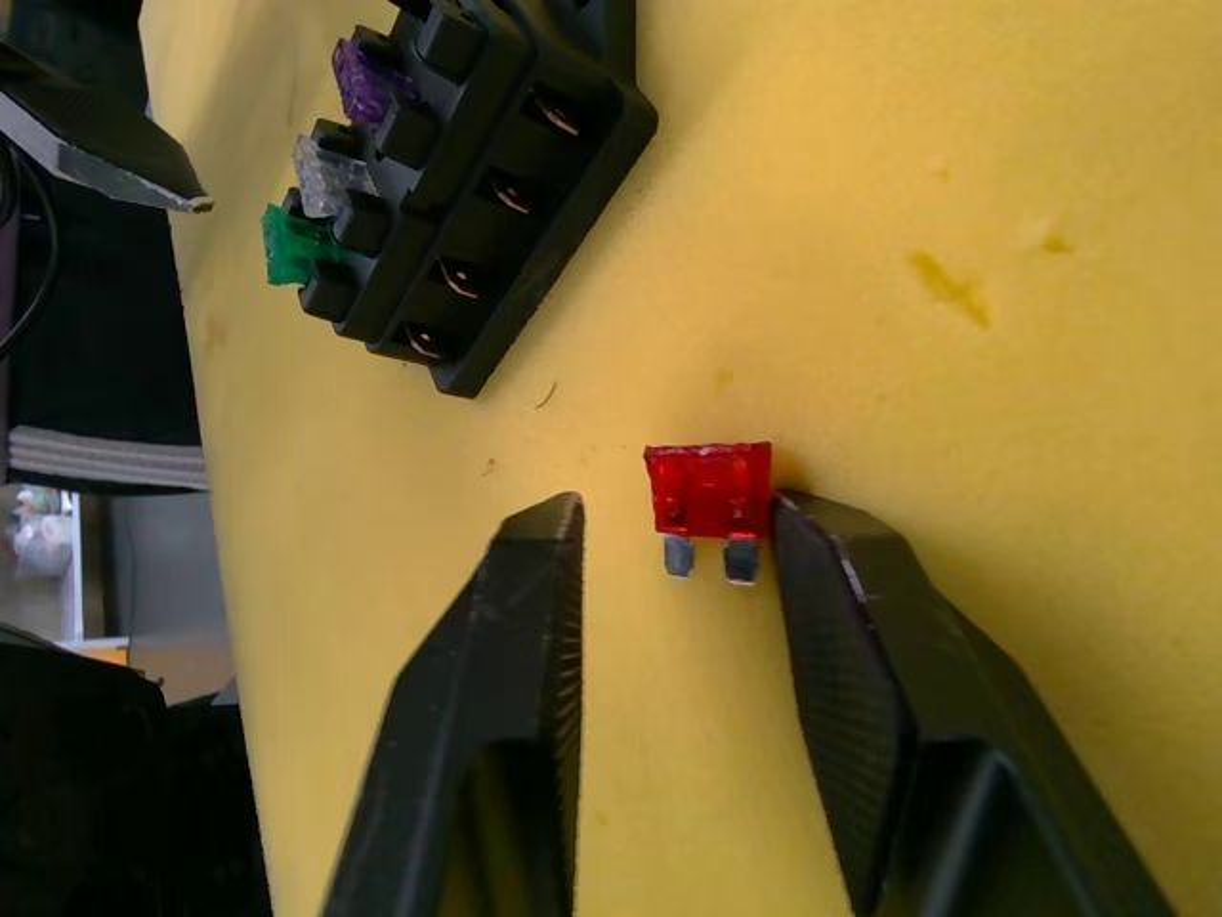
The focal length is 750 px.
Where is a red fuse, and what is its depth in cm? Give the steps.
Position in the image: (709, 490)
Endpoints: (655, 513), (768, 513)
Size in the image = 768 - 655 = 113 px
Real size ~ 1.4 cm
Distance from the camera = focal length * real size / size in the image = 750 * 1.4 / 113 = 9.3 cm
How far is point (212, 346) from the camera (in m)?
0.279
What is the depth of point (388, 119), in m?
0.113
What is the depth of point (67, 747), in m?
0.266
